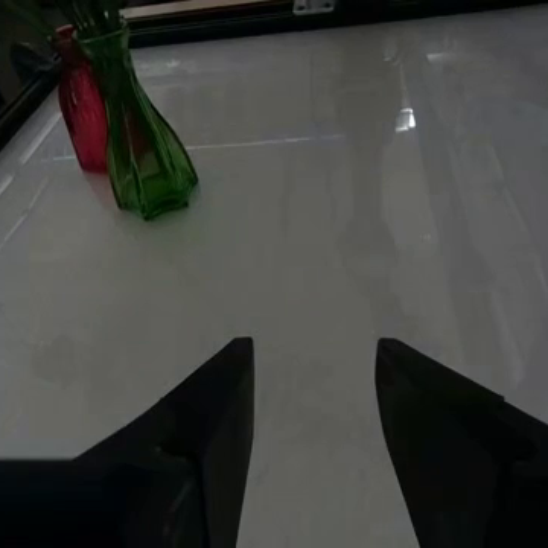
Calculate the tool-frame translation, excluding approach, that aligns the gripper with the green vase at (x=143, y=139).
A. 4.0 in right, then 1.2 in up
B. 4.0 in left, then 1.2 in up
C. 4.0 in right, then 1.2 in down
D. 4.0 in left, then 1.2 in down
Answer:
B.
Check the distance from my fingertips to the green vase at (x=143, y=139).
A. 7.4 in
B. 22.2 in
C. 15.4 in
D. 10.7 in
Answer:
D.
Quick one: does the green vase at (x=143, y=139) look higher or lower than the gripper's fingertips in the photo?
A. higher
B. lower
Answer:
A.
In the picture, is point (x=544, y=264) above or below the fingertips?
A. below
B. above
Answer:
B.
